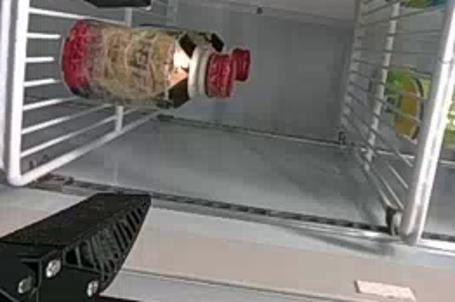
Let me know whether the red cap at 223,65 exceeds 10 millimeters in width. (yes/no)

yes

